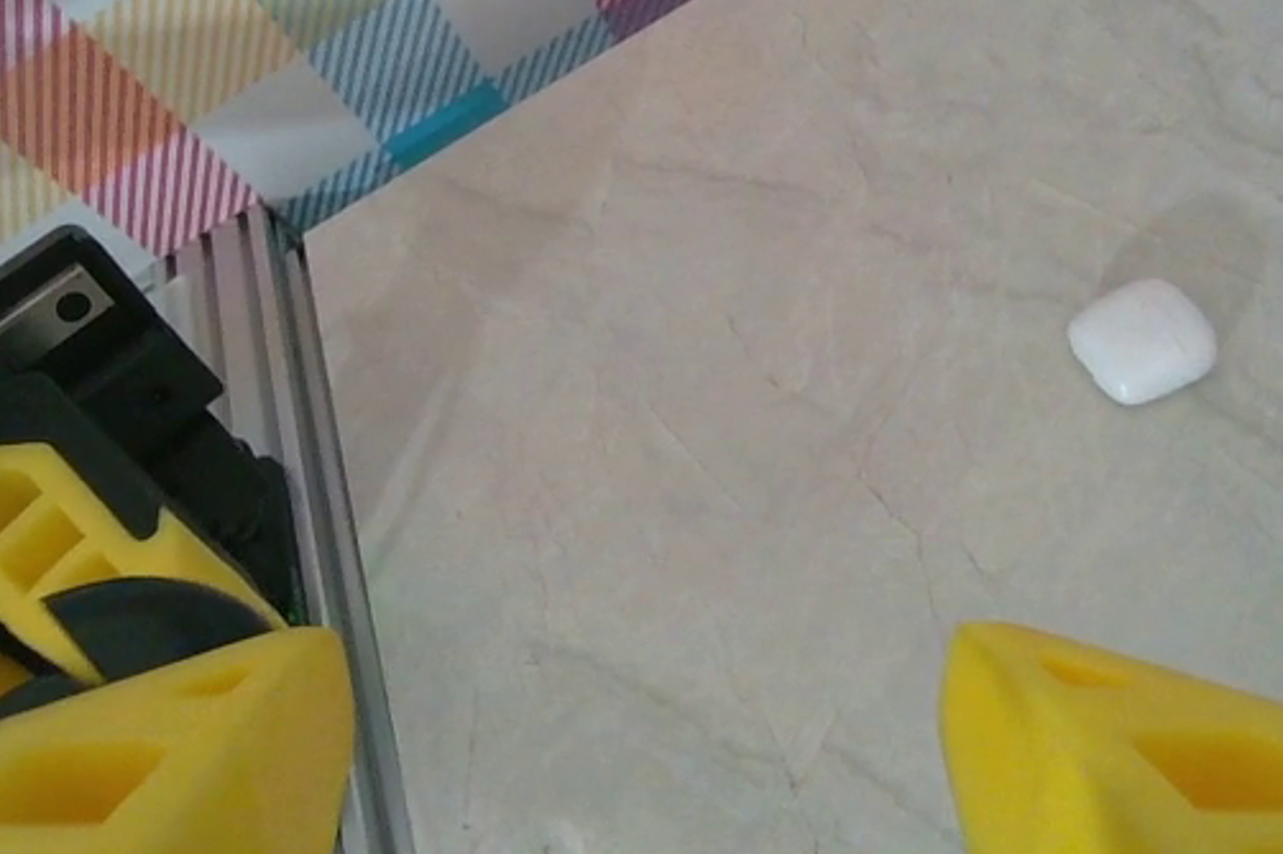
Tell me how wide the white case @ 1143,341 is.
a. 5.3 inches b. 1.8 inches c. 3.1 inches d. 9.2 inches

b

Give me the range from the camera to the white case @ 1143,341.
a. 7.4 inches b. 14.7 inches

b

